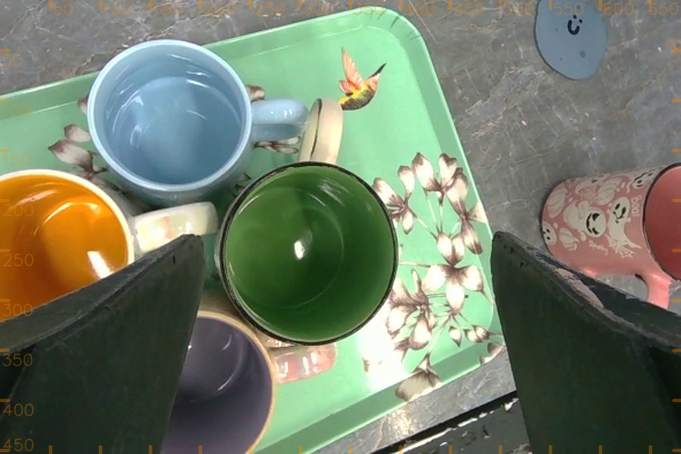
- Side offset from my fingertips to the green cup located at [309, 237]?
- Left 1.2 in
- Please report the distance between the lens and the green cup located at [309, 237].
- 15.0 in
